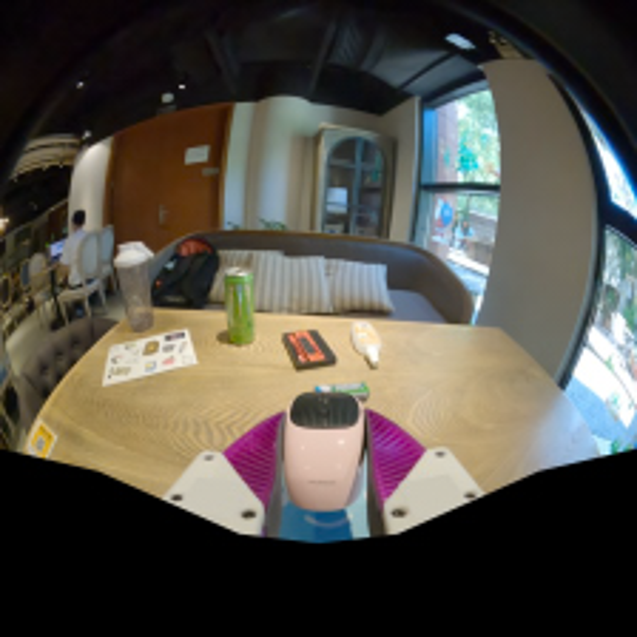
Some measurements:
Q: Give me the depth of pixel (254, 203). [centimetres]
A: Approximately 262.0 centimetres.
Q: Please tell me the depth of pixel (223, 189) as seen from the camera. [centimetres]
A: Estimated at 248.4 centimetres.
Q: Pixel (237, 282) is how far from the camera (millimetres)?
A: About 447 millimetres from the camera.
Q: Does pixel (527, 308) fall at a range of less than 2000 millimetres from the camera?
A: yes
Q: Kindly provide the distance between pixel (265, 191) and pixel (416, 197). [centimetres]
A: It's about 167.0 centimetres.
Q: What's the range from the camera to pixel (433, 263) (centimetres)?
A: I'd say 138.7 centimetres.
